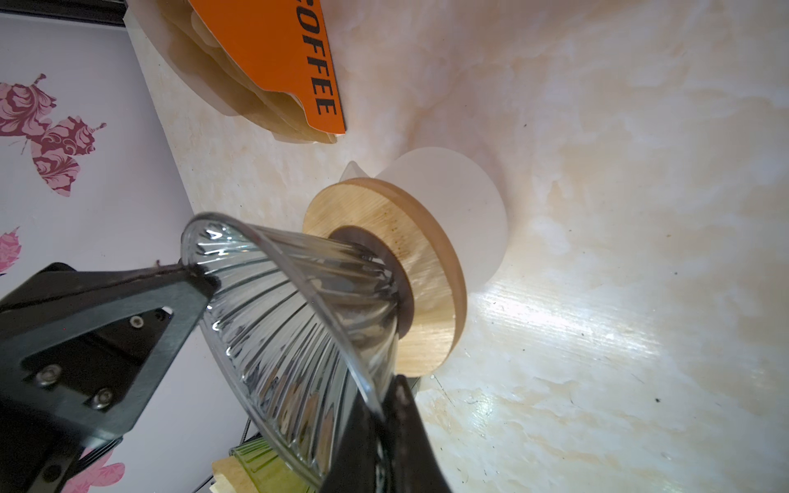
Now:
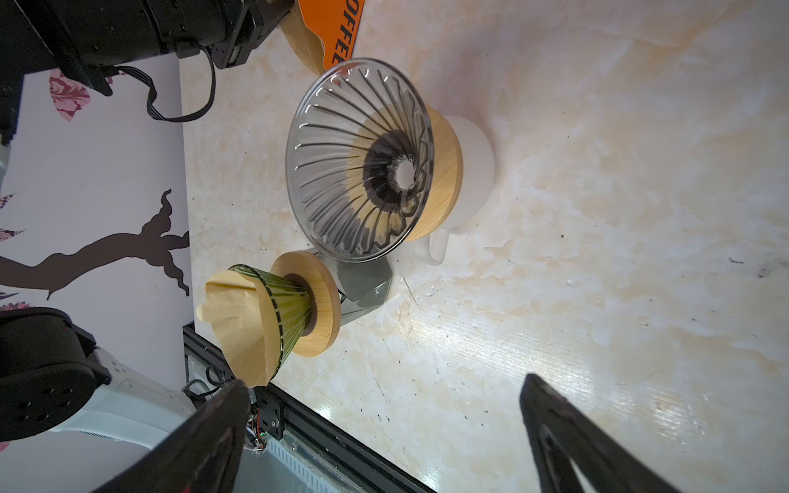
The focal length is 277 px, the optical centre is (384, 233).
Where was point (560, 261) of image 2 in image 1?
[652, 427]
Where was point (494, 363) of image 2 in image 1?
[554, 492]
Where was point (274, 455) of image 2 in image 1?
hidden
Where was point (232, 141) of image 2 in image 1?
[225, 191]
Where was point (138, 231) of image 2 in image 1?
hidden
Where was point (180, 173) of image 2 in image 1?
[190, 210]
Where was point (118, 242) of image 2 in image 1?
hidden
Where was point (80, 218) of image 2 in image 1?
hidden
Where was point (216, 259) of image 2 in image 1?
hidden
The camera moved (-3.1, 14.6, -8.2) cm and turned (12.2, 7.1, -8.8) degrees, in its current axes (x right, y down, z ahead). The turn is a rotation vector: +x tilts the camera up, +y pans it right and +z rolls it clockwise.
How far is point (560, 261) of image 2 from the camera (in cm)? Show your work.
In image 1: (652, 427)
Lens distortion: small, but non-square pixels can throw off triangulation
Estimated depth ~ 23.9 cm
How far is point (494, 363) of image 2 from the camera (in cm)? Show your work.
In image 1: (554, 492)
Lens distortion: small, but non-square pixels can throw off triangulation
Estimated depth ~ 27.9 cm
